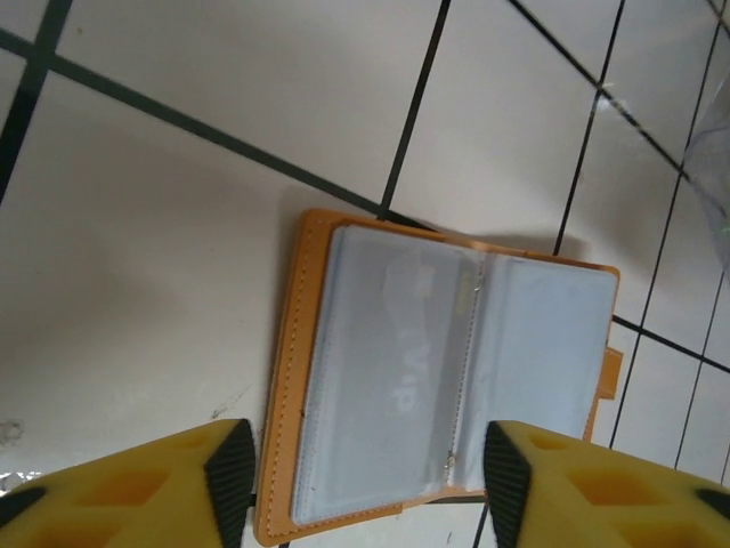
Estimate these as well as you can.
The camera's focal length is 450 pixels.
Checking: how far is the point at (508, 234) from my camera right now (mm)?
About 191 millimeters from the camera.

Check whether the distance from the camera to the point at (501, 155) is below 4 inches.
No

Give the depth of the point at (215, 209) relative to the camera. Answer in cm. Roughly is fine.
Depth: 12 centimeters.

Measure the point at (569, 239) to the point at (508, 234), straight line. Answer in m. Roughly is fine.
The distance is about 0.05 meters.

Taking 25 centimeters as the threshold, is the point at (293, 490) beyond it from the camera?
No

